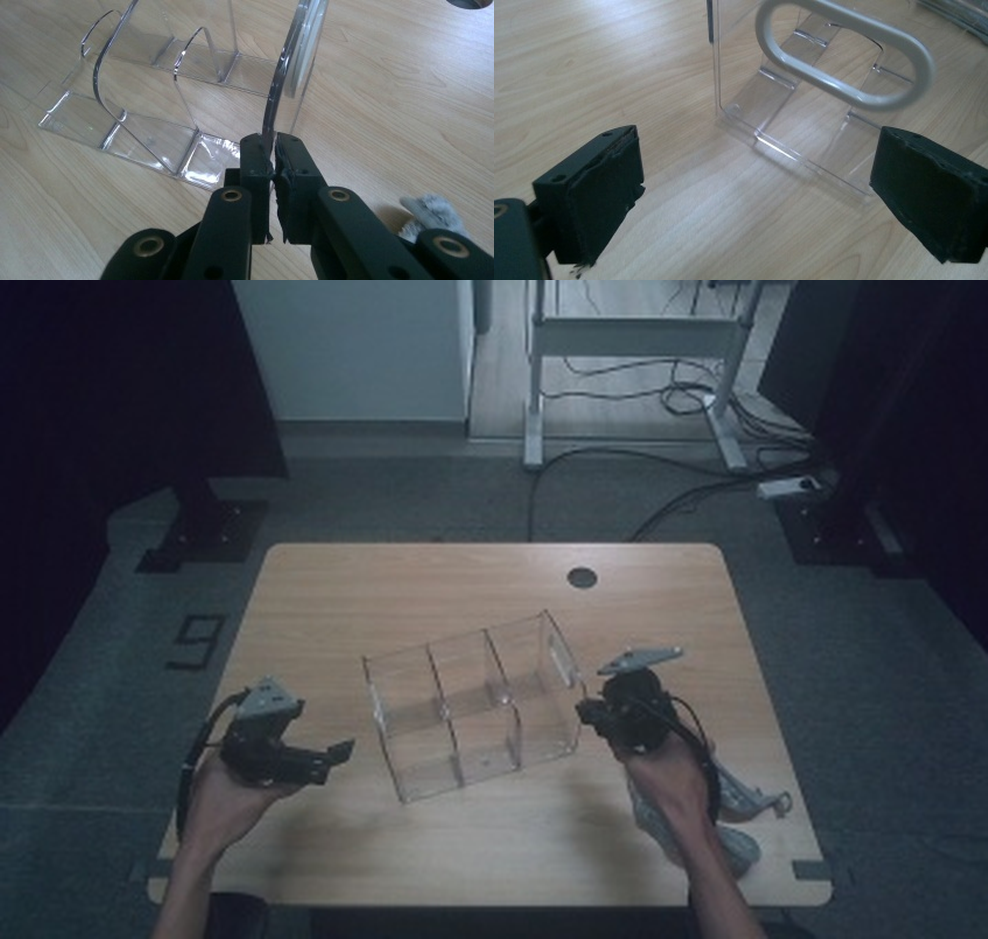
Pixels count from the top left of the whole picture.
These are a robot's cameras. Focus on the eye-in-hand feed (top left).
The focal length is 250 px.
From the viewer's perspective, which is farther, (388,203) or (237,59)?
(237,59)

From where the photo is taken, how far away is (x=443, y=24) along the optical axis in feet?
0.861

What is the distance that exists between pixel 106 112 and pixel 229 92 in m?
0.123

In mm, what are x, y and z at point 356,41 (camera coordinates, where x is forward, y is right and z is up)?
(262, 115, 102)

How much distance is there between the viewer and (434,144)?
0.208 m

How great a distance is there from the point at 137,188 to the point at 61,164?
8.1 centimetres

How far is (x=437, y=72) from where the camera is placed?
0.238m

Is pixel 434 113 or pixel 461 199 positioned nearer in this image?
pixel 461 199

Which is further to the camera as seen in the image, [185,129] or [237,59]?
[237,59]

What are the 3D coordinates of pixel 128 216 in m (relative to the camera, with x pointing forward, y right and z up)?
(0.204, -0.095, -0.062)

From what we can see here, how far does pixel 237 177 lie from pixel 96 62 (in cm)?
26.7

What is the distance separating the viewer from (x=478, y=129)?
8.28 inches

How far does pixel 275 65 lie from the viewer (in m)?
0.257

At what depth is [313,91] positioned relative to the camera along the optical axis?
0.240 m

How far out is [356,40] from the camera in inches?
10.32

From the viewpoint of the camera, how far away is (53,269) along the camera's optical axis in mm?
192

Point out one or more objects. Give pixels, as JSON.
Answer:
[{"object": "clear acrylic organizer", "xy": [145, 134]}]

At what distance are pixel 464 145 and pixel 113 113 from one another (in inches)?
12.35
